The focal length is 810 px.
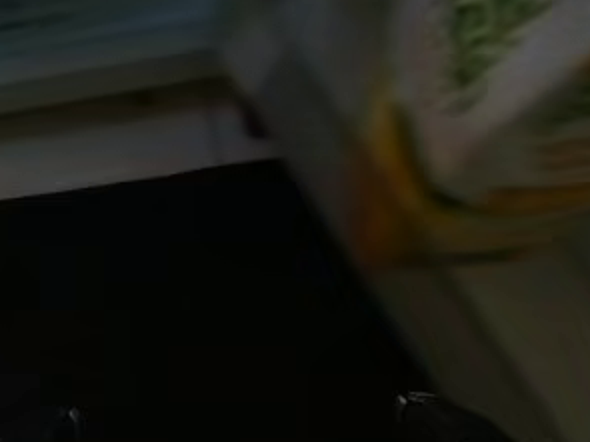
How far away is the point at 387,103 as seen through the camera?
0.865 feet

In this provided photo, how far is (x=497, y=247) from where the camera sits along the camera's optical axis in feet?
0.954

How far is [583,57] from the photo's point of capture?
0.188m

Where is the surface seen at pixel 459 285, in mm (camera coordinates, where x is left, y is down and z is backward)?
(-59, 24, -309)

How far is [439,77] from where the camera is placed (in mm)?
229

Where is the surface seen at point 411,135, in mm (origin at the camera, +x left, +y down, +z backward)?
(-33, -25, -250)

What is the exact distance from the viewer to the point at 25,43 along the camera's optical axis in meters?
0.574

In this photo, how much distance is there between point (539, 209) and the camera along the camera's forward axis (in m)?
0.251

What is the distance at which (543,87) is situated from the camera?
197 mm

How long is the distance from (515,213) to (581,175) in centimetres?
2.9

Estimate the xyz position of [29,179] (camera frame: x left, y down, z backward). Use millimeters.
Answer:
(220, -35, -640)

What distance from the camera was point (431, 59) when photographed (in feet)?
0.760

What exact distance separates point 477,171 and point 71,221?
1.534ft

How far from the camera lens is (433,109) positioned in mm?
234
